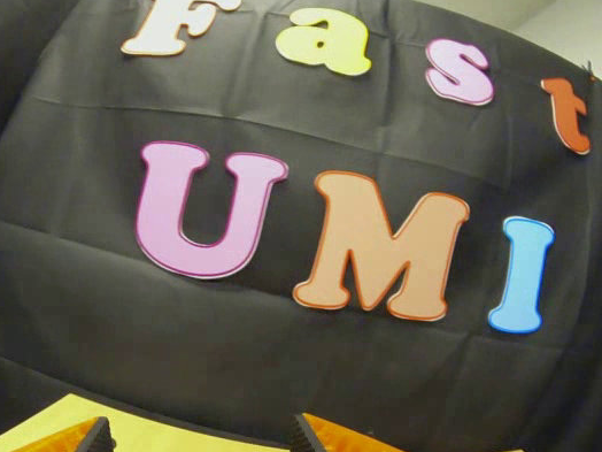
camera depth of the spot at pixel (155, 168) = 70.8 cm
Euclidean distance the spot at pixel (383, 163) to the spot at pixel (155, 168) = 46.6 cm
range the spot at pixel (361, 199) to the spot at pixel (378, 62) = 38.2 cm
